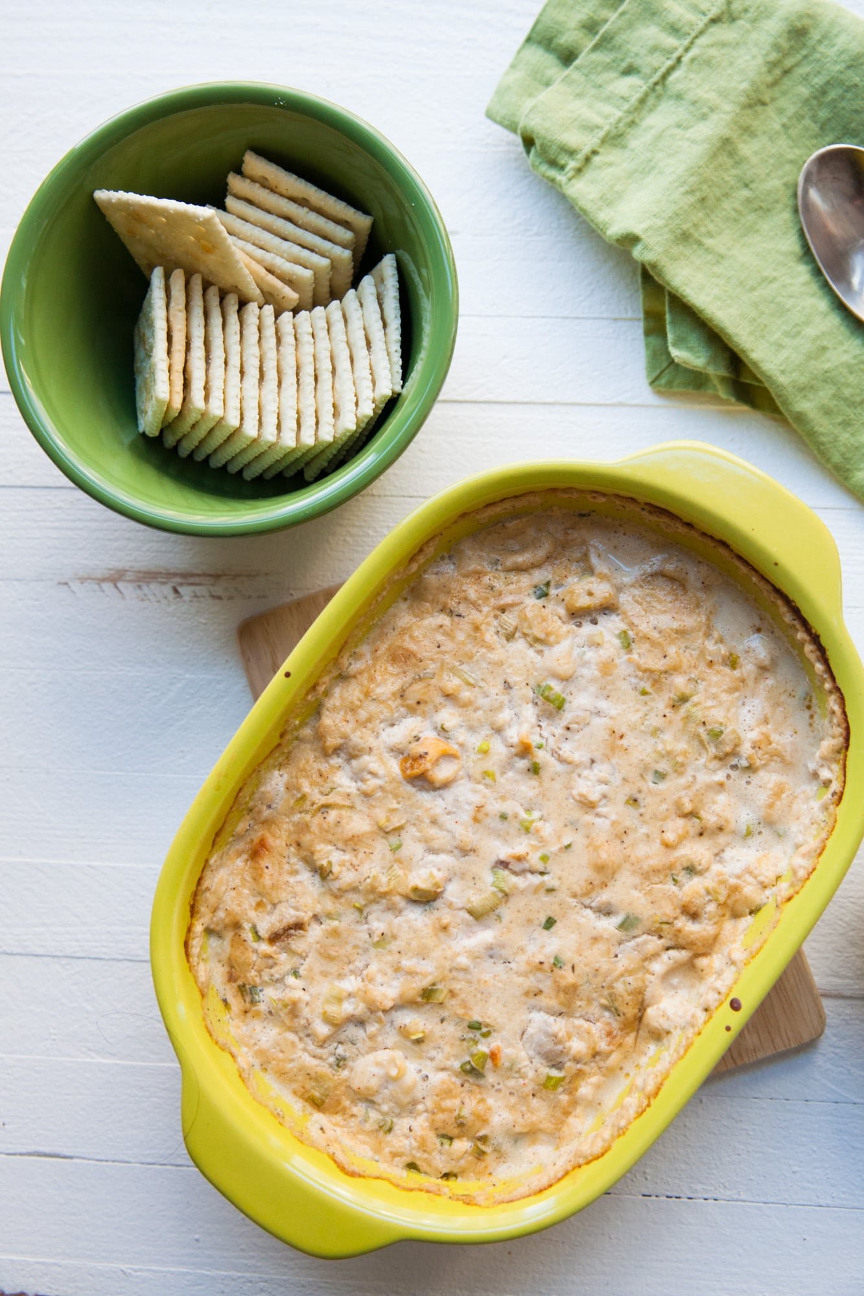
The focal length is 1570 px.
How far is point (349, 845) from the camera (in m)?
0.439
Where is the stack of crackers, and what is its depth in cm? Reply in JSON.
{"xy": [261, 324], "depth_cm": 44.2}
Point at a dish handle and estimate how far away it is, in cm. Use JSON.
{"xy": [746, 513], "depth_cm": 42.2}
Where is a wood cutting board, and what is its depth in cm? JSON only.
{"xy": [772, 1015], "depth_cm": 46.9}
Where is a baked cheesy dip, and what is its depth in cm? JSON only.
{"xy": [519, 849], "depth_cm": 43.7}
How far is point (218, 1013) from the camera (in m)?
0.434
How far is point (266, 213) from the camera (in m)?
0.449
